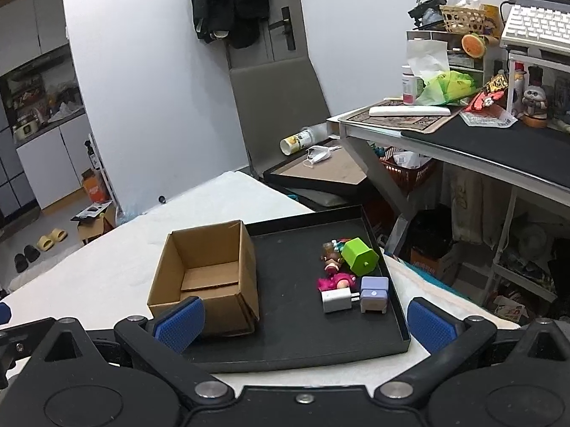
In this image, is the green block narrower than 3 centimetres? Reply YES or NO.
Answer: NO.
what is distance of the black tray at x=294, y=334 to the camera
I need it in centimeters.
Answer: Approximately 48 centimetres.
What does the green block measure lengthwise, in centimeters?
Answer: Approximately 7 centimetres.
